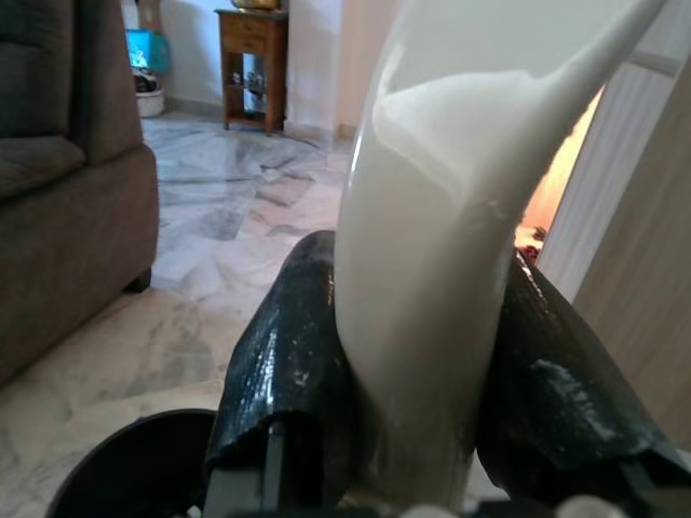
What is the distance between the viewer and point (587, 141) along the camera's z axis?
1.165 meters

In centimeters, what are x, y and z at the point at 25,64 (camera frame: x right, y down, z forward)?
(-60.9, -36.7, 84.1)

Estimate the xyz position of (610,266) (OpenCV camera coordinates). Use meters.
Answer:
(0.535, 0.021, 0.875)

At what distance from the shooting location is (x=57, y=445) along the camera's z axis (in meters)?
0.899

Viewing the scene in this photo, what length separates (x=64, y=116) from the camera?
923 millimetres

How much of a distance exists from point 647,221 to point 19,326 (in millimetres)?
1242

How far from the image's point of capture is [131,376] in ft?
3.508

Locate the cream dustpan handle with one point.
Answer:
(454, 216)

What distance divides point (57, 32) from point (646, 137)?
44.97 inches

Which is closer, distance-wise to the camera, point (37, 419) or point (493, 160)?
point (493, 160)

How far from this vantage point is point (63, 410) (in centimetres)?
96.9

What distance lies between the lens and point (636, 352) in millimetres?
939

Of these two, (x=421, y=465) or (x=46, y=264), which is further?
(x=46, y=264)

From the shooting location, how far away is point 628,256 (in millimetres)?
858

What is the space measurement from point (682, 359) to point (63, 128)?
4.574 feet

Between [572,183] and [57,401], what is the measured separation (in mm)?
1389

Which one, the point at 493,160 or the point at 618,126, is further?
the point at 618,126

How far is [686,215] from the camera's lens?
2.628ft
